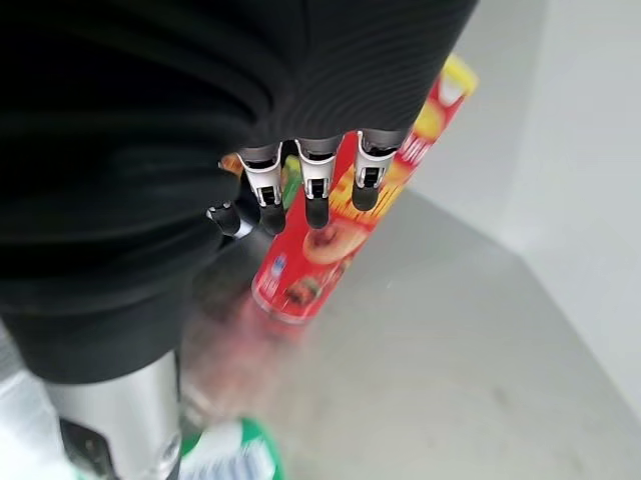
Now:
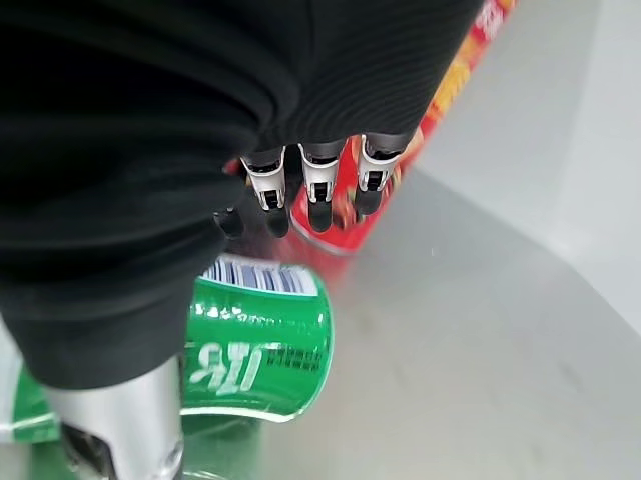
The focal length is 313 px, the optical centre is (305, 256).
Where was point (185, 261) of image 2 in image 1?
on the gripper
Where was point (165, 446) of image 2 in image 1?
on the gripper
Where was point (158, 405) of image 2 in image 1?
on the gripper
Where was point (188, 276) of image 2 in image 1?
on the gripper
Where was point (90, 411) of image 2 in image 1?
on the gripper
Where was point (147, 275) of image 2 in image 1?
on the gripper
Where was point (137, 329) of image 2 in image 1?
on the gripper
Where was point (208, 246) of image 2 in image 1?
on the gripper
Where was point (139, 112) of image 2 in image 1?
on the gripper
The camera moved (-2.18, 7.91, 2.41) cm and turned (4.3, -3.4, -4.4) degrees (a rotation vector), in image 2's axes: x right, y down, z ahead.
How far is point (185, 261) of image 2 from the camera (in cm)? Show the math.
Same point in image 1: it moves with the camera, so can't triangulate
Estimated depth ≈ 6.3 cm
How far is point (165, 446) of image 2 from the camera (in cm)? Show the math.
Same point in image 1: it moves with the camera, so can't triangulate
Estimated depth ≈ 7.8 cm
